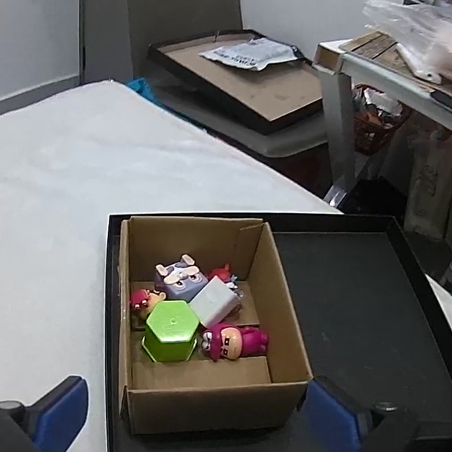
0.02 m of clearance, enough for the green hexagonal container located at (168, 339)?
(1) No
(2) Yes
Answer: (1) No
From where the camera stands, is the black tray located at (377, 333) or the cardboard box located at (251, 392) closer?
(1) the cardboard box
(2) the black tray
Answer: (1) the cardboard box
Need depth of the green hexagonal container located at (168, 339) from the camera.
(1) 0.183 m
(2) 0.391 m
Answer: (2) 0.391 m
